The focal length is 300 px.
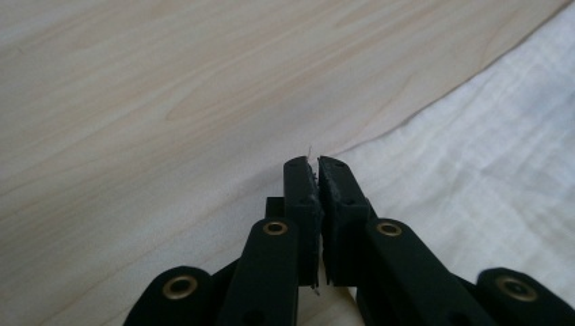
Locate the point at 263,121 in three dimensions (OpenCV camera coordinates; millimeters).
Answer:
(-11, -19, 134)

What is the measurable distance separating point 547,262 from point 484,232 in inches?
0.89

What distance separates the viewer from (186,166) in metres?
0.124

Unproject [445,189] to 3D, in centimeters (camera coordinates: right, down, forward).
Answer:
(6.5, 1.1, 12.0)

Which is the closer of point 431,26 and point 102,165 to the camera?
point 102,165

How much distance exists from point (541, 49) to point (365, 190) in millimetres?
126

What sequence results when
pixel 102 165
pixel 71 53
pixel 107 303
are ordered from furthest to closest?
1. pixel 71 53
2. pixel 102 165
3. pixel 107 303

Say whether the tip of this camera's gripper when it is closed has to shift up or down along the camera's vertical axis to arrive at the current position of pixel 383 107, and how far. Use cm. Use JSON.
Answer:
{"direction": "up", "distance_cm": 3.3}

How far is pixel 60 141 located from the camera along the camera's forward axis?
5.11 inches

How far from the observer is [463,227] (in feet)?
0.372

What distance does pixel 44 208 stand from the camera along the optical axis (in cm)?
11.7

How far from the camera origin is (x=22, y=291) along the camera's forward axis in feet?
0.344

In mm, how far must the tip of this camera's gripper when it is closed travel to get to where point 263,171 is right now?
22

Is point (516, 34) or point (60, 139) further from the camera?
point (516, 34)

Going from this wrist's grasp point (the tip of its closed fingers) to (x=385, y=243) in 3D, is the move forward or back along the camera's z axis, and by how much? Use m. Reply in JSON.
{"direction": "back", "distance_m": 0.048}

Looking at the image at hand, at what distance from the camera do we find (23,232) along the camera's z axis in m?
0.113

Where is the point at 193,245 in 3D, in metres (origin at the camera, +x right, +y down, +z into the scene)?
(-0.036, 0.031, 0.111)

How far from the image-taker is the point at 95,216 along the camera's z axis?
0.116 m

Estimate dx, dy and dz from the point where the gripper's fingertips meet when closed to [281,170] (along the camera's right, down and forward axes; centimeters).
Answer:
(-1.2, -0.4, 1.0)

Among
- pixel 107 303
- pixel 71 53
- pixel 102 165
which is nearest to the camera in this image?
pixel 107 303

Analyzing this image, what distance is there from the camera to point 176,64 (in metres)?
0.148

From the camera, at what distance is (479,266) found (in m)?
0.107

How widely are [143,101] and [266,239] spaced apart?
4.18 inches

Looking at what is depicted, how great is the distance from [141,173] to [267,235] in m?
0.080

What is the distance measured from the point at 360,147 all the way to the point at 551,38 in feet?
0.412

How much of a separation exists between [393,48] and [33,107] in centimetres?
17.9

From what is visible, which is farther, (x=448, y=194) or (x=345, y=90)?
(x=345, y=90)
